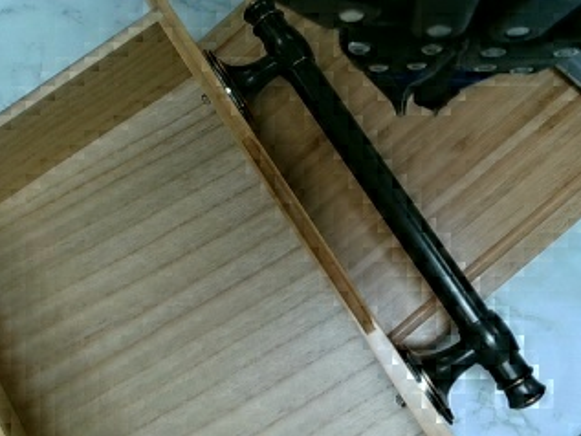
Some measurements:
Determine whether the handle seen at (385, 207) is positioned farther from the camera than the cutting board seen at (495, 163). No
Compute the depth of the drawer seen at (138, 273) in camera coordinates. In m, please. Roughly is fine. Estimated at 0.43 metres.
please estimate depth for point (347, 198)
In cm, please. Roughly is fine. Estimated at 43 centimetres.
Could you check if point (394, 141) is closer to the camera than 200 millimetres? No
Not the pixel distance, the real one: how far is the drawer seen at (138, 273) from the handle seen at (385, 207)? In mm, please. 198 millimetres or so.
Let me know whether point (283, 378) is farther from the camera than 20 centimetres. Yes
